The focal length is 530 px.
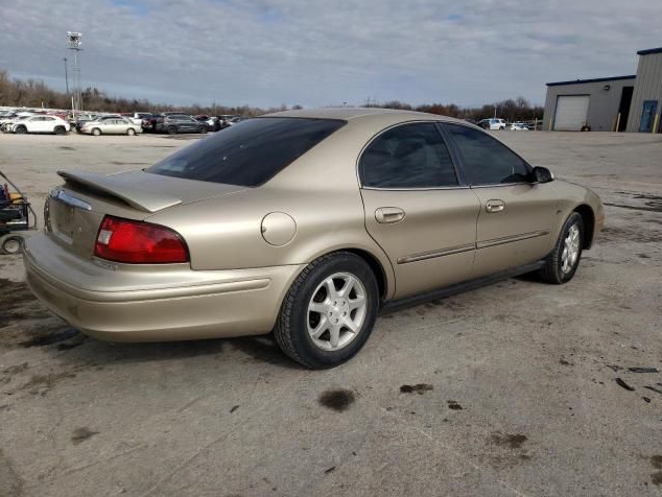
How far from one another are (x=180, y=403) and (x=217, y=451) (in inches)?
19.4

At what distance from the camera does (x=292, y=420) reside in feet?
8.76

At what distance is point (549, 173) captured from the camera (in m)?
4.36

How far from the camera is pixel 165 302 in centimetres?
259

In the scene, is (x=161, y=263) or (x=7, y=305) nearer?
(x=161, y=263)

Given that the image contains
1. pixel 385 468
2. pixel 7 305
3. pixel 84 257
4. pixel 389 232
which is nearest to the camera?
pixel 385 468

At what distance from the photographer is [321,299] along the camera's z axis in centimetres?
312

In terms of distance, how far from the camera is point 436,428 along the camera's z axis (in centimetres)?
262

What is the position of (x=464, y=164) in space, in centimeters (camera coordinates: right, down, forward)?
(98, -62, 391)

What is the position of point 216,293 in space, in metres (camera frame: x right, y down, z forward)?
(-0.58, 0.23, 2.69)

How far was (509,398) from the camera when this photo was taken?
2.92 m

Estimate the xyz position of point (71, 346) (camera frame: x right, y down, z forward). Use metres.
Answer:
(-1.67, 0.63, 3.42)

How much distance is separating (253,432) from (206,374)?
0.68 metres

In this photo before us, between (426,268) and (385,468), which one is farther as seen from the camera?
(426,268)

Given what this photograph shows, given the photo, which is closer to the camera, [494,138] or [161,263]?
[161,263]

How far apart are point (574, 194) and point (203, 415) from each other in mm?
3870

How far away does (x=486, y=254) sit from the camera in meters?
3.97

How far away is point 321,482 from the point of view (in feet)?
7.28

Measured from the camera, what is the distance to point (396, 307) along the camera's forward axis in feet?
11.5

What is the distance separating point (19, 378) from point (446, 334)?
2682mm

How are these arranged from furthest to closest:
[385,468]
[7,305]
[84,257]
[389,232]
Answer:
[7,305]
[389,232]
[84,257]
[385,468]

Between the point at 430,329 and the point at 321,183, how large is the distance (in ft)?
4.78

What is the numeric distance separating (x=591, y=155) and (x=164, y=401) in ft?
80.2
